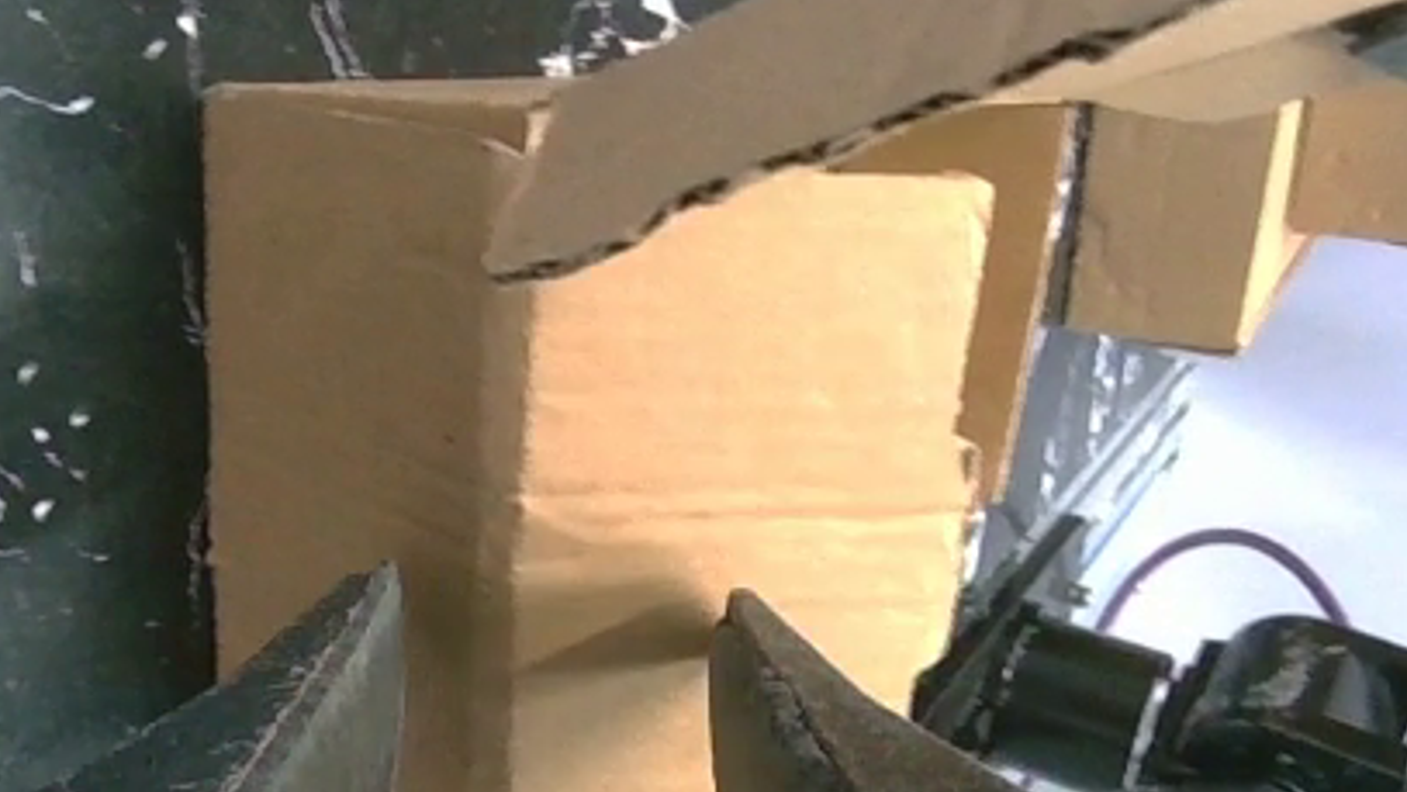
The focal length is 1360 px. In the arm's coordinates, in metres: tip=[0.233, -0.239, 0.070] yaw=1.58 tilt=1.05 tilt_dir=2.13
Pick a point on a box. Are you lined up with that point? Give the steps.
Box: pixel (662, 437)
Where the gripper would land, going straight down: (549, 614)
Offset right in the image ≈ 0.006 m
Offset up in the image ≈ 0.021 m
Image right, in the arm's axes = (cos(yaw), sin(yaw)) = (cos(1.58), sin(1.58)) = (-0.009, 1.000)
Image up, in the arm's axes = (-sin(yaw), cos(yaw)) = (-1.000, -0.009)
Move = offset right × image right + offset up × image up = 0.006 × (-0.009, 1.000) + 0.021 × (-1.000, -0.009) = (-0.021, 0.006) m
Goal = tip + move = (0.233, -0.239) + (-0.021, 0.006) = (0.212, -0.233) m
Length of the move = √((-0.021)² + 0.006²) = 0.022 m
Lined up (within 0.02 m)? 0.022 ≥ 0.02, so no
